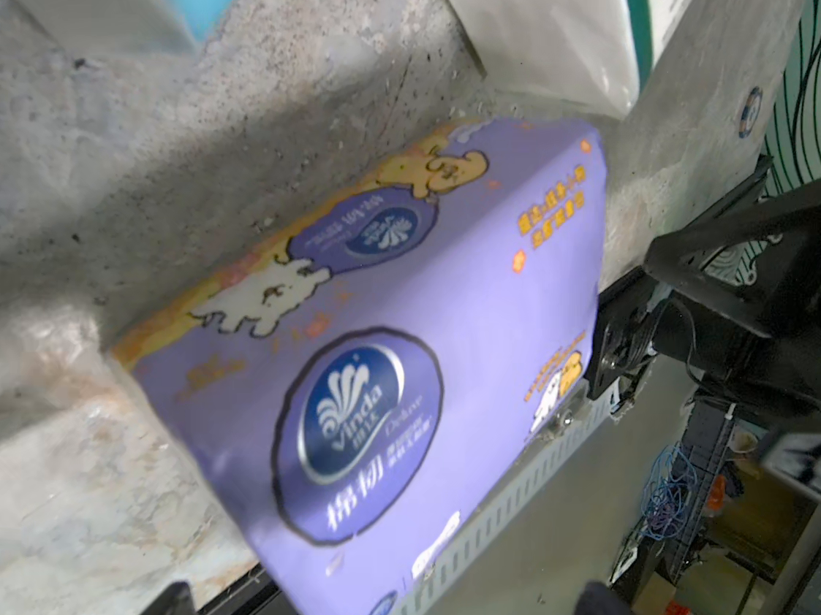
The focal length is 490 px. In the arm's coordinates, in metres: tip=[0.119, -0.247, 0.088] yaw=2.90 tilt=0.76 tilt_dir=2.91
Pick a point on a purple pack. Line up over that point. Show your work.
Purple pack: at (354, 375)
Going straight down, the gripper lands at: (332, 542)
Gap right in the image ~ 0.012 m
Gap up in the image ~ 0.032 m
Image right, in the arm's axes = (cos(yaw), sin(yaw)) = (cos(2.90), sin(2.90)) = (-0.971, 0.239)
Image up, in the arm's axes = (-sin(yaw), cos(yaw)) = (-0.239, -0.971)
Move = gap right * image right + gap up * image up = 0.012 * (-0.971, 0.239) + 0.032 * (-0.239, -0.971) = (-0.019, -0.028) m
Goal = tip + move = (0.119, -0.247) + (-0.019, -0.028) = (0.100, -0.275) m
Length of the move = sqrt((-0.019)**2 + (-0.028)**2) = 0.034 m
Lined up before moving (within 0.02 m)? 0.034 >= 0.02, so no
